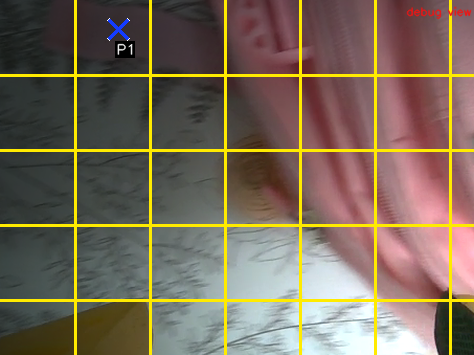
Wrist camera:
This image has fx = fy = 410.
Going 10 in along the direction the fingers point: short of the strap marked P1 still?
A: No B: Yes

A

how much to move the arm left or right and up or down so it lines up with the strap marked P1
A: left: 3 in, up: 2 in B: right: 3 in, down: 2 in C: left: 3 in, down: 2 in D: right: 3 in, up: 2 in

A

